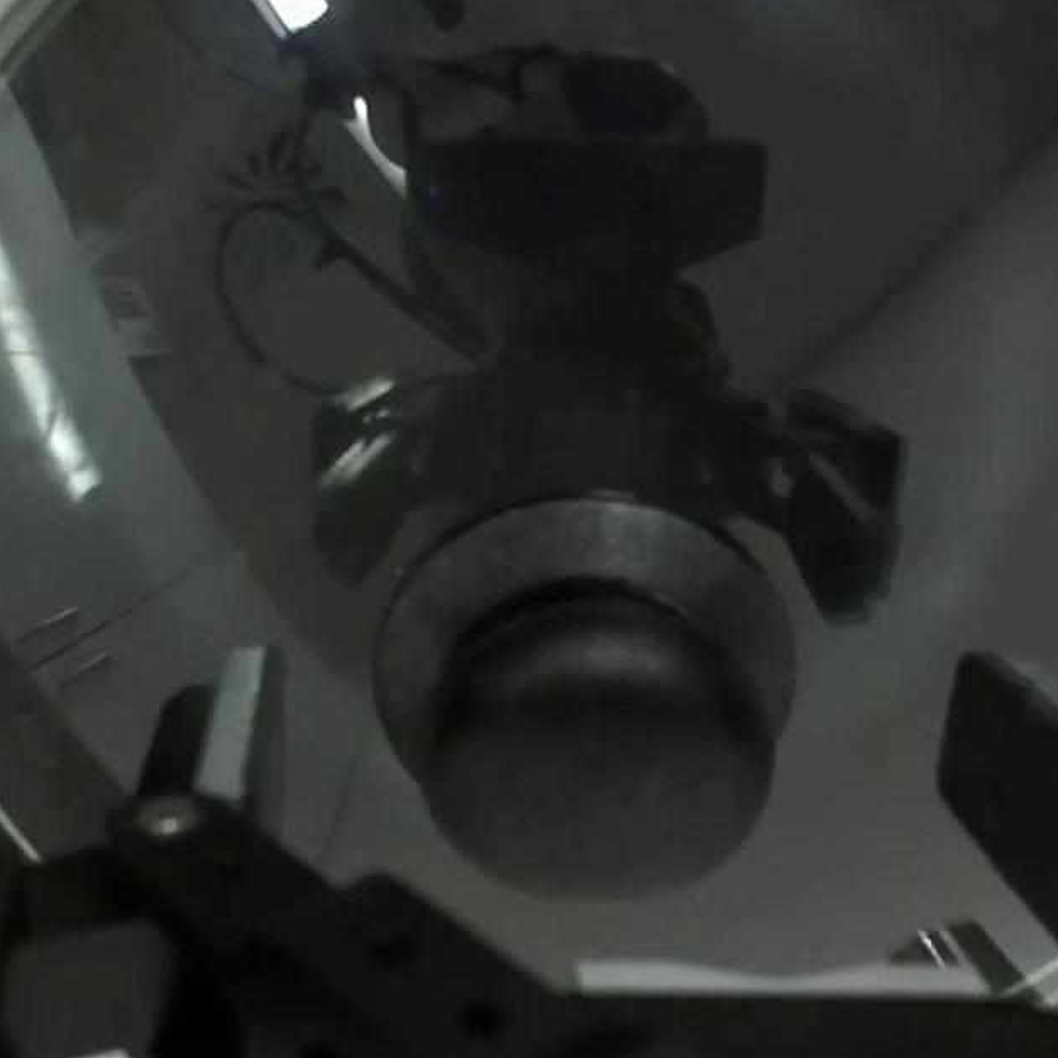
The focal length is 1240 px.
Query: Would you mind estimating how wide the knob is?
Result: ~4.4 cm
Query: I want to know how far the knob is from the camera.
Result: ~16.2 cm
